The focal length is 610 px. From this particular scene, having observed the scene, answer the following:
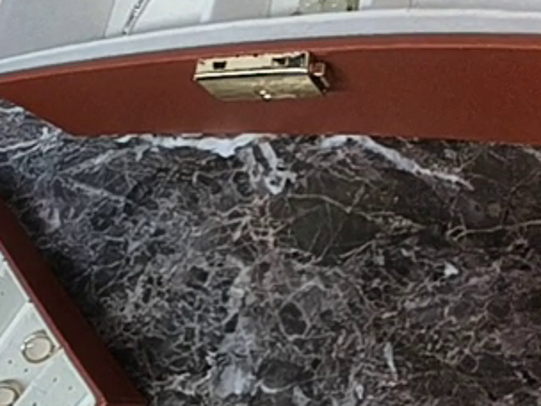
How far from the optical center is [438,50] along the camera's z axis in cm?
13.8

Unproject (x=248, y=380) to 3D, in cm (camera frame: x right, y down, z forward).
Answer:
(-0.7, 5.7, 19.2)

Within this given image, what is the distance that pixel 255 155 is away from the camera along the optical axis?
0.216m

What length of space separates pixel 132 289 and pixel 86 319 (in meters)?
0.022

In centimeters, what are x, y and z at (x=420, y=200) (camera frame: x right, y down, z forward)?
(4.7, -0.1, 18.7)

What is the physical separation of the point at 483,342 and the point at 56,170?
189mm

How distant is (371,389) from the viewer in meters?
0.175

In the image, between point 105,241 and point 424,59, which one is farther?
point 105,241

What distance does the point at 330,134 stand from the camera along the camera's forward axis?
20.6cm

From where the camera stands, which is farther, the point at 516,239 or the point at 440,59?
the point at 516,239

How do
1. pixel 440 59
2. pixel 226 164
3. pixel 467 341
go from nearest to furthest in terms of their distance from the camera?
1. pixel 440 59
2. pixel 467 341
3. pixel 226 164

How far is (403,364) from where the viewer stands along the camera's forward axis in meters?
0.173

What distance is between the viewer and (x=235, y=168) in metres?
0.218

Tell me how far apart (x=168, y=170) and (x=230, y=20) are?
0.207 ft

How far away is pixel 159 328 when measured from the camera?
0.692 ft

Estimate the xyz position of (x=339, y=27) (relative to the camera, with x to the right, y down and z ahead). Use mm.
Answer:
(17, -43, 145)

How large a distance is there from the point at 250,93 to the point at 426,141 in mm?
61

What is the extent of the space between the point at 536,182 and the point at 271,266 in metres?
0.089

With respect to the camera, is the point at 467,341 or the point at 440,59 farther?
the point at 467,341

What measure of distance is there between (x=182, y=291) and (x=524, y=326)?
0.115 metres

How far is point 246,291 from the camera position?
20.2 centimetres

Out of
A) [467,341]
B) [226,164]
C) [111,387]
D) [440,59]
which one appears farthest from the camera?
[226,164]

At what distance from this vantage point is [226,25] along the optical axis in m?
0.156
